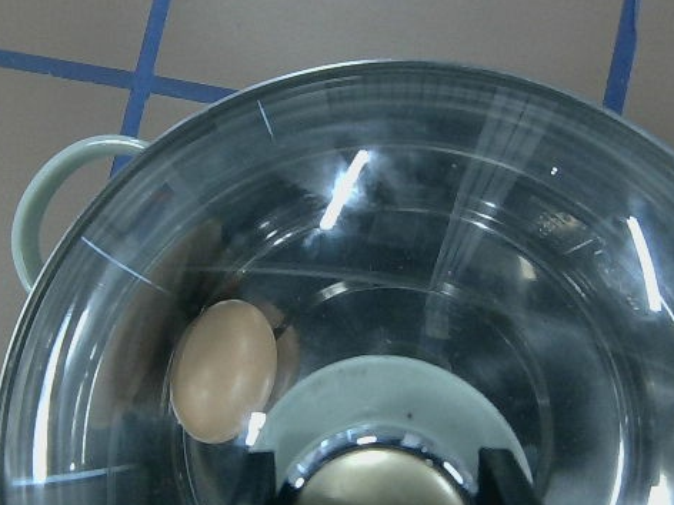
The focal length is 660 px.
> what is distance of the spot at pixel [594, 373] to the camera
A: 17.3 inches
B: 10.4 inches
B
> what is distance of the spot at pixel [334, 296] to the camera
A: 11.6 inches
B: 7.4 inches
A
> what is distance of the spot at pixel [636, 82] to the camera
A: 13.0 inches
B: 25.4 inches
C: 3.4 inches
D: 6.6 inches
A
